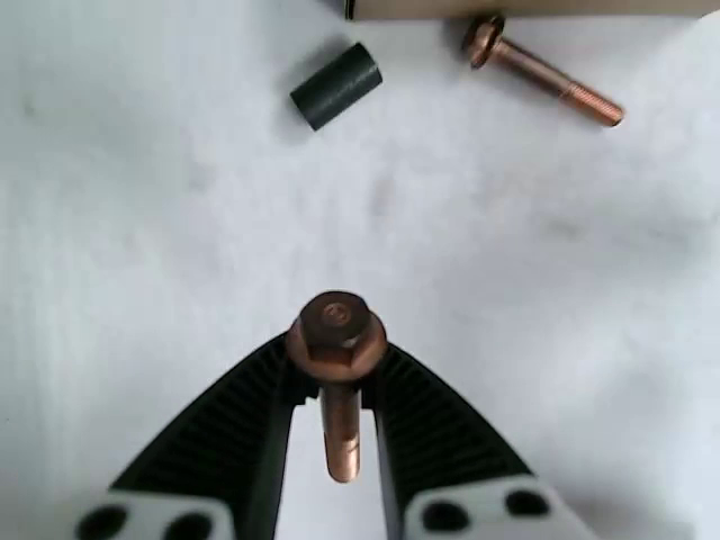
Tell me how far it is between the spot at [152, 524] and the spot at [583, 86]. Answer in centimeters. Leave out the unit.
22.2

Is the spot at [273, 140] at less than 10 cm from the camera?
no

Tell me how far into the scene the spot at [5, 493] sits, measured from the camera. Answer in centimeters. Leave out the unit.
25.2

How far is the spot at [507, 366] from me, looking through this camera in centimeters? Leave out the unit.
25.1

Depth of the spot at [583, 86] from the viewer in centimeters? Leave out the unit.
21.7

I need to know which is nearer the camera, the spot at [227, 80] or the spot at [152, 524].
spot at [152, 524]

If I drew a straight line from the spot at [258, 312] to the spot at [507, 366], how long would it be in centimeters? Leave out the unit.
12.5

